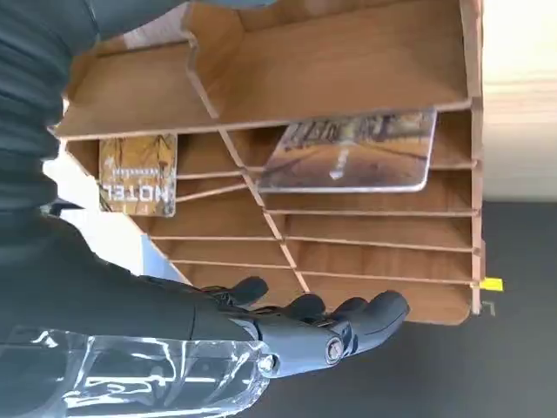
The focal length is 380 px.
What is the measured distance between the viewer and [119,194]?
0.21m

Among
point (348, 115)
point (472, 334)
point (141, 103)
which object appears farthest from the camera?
point (472, 334)

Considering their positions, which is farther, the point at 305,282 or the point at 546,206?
the point at 546,206

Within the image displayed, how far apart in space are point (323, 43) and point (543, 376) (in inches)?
9.94

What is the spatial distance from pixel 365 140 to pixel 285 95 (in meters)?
0.04

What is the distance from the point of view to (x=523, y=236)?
314 mm

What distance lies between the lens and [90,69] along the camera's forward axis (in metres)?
0.22

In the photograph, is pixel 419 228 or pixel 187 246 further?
pixel 187 246

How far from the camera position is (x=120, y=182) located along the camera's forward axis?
0.21m

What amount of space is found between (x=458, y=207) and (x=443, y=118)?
36mm

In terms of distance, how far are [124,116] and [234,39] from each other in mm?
64

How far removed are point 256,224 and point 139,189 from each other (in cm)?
6.5

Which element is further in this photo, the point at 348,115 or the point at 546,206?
the point at 546,206

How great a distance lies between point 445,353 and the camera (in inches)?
10.38

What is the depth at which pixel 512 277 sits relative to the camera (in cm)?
28.9

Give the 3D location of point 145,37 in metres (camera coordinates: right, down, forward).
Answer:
(-0.067, -0.087, 0.197)

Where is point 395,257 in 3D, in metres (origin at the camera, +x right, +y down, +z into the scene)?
(0.063, 0.026, 0.198)

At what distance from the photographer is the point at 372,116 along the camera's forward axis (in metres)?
0.13

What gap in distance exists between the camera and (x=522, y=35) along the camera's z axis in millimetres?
183

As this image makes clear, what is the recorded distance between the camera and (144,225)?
257mm

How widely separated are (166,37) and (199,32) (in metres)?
0.06

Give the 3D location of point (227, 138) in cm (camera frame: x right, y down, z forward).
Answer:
(-2.1, -3.1, 16.5)

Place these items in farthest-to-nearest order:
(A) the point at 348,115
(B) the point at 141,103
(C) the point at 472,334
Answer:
(C) the point at 472,334 → (B) the point at 141,103 → (A) the point at 348,115
